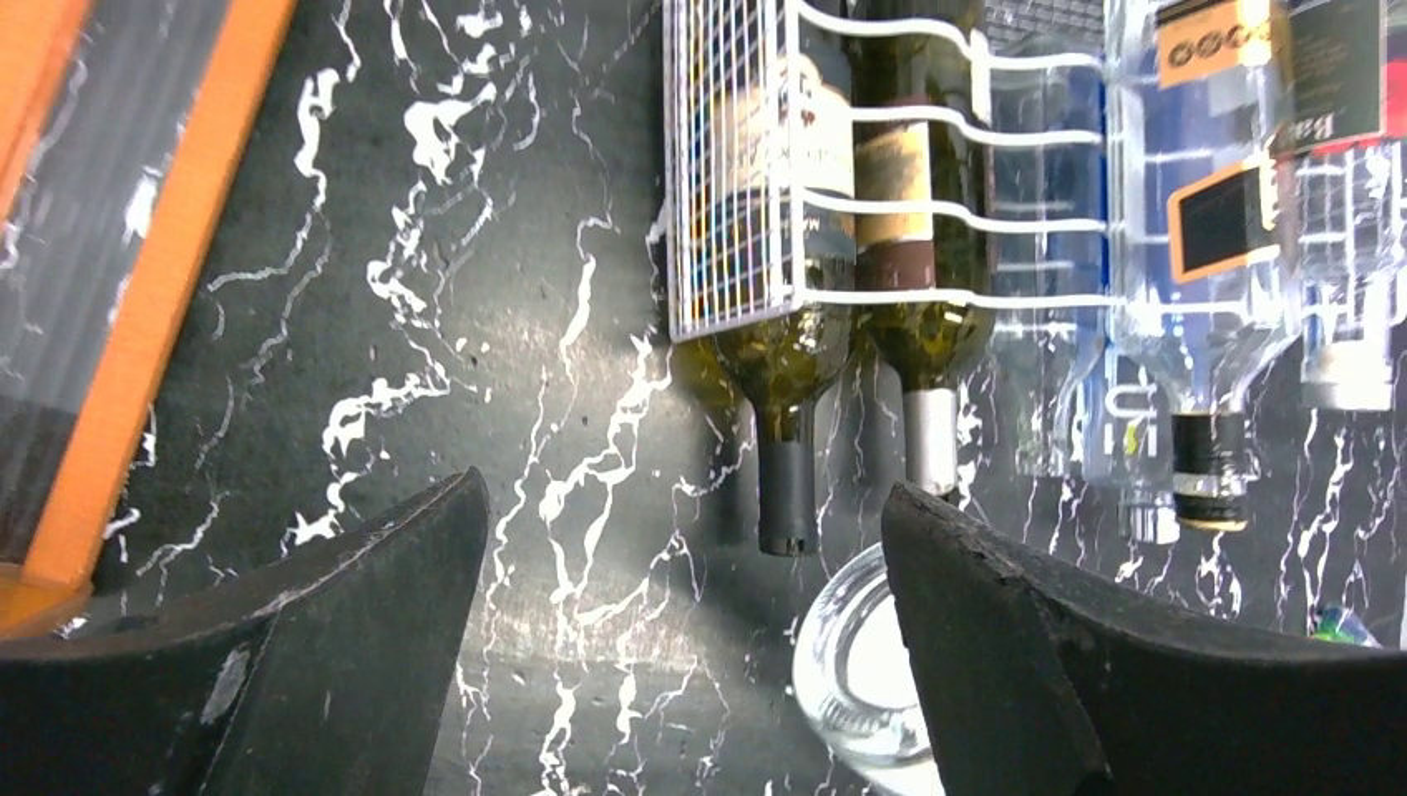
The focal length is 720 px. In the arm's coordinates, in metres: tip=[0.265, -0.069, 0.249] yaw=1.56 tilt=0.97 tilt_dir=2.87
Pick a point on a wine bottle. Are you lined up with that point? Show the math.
Wine bottle: pixel (921, 165)
Spot straight below the gripper: (523, 458)
Error right in the picture: about 0.184 m
Error up in the picture: about 0.149 m
Picture right, in the arm's axes = (cos(yaw), sin(yaw)) = (cos(1.56), sin(1.56)) = (0.011, 1.000)
Picture up, in the arm's axes = (-sin(yaw), cos(yaw)) = (-1.000, 0.011)
Move = error right * picture right + error up * picture up = 0.184 * (0.011, 1.000) + 0.149 * (-1.000, 0.011) = (-0.147, 0.186) m
Target = tip + move = (0.265, -0.069) + (-0.147, 0.186) = (0.118, 0.117) m
Length of the move = sqrt((-0.147)^2 + 0.186^2) = 0.237 m
Lined up (within 0.02 m)? 0.237 >= 0.02, so no
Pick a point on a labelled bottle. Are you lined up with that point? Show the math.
Labelled bottle: pixel (1203, 319)
Spot straight below the gripper: (523, 458)
Error right in the picture: about 0.275 m
Error up in the picture: about 0.064 m
Picture right, in the arm's axes = (cos(yaw), sin(yaw)) = (cos(1.56), sin(1.56)) = (0.011, 1.000)
Picture up, in the arm's axes = (-sin(yaw), cos(yaw)) = (-1.000, 0.011)
Move = error right * picture right + error up * picture up = 0.275 * (0.011, 1.000) + 0.064 * (-1.000, 0.011) = (-0.061, 0.276) m
Target = tip + move = (0.265, -0.069) + (-0.061, 0.276) = (0.204, 0.207) m
Length of the move = sqrt((-0.061)^2 + 0.276^2) = 0.283 m
Lined up (within 0.02 m)? 0.283 >= 0.02, so no
